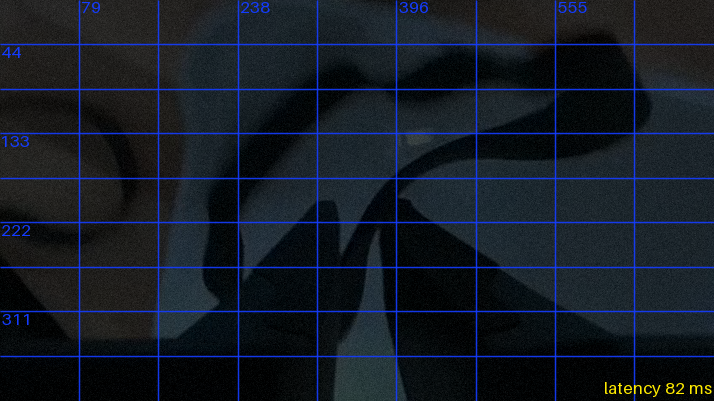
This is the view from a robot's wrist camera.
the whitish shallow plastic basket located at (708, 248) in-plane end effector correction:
14.3 centimetres to the right and 6.2 centimetres down
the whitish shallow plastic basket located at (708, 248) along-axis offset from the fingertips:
8.6 centimetres
